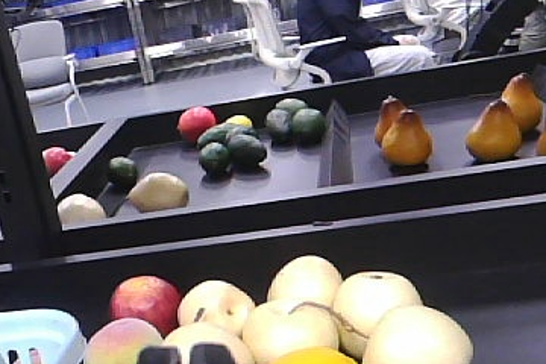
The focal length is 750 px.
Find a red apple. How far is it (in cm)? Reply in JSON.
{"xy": [197, 119], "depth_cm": 155.3}
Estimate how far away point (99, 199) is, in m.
1.322
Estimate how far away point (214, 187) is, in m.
1.267
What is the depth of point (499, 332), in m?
0.681
